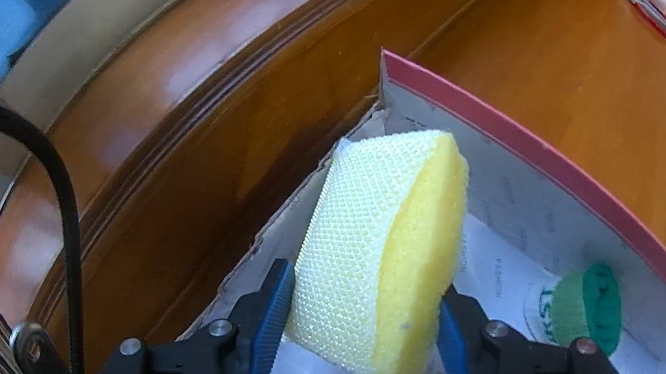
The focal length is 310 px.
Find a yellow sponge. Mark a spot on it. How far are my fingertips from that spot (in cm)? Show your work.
Where the fingertips would meet: pixel (356, 266), depth ≈ 13.1 cm
Yellow sponge: pixel (383, 256), depth ≈ 8.8 cm
Forward = object depth - fingertip depth = 8.8 - 13.1 = -4.3 cm
Right of the fingertips ≈ 0.8 cm
Down from the fingertips ≈ -1.4 cm
Distance = √(forward² + right² + down²) = √((-4.3)² + 0.8² + (-1.4)²) = 4.6 cm
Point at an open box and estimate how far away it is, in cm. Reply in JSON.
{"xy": [547, 165], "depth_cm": 10.1}
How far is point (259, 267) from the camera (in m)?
0.138
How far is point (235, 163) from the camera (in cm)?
14.6
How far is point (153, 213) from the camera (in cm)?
11.6
